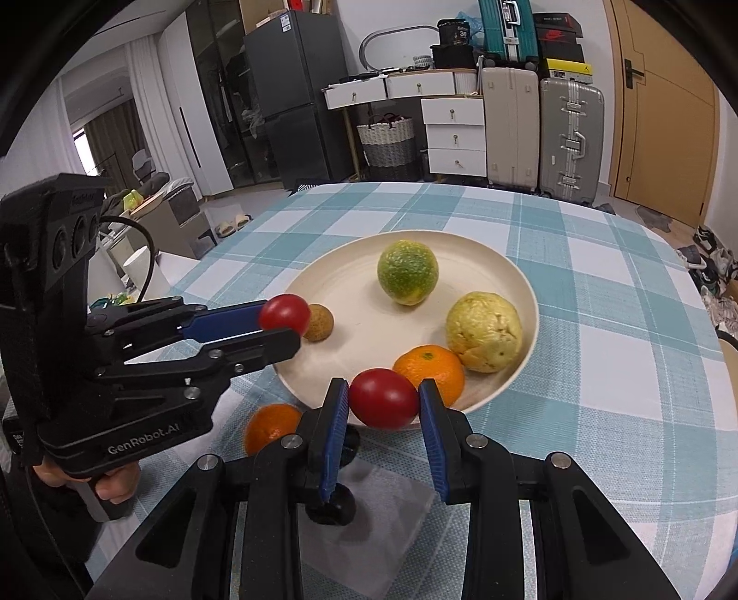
The camera's distance to the spot at pixel [462, 139] comes out to 50.4 in.
The camera sees the spot at pixel [545, 171] at a depth of 46.0 in.
From where the picture was taken, the spot at pixel [228, 215] is about 80.4 in away.
The camera sees the spot at pixel [383, 149] at a depth of 58.3 in.
The spot at pixel [375, 375] is at a depth of 4.6 in.
Looking through the camera, the spot at pixel [313, 199] is about 18.4 in away.
Going straight from the spot at pixel [545, 171] to the spot at pixel [375, 375] covers 62.4 in.
The spot at pixel [228, 215] lies at a distance from the spot at pixel [313, 199] of about 82.3 in.
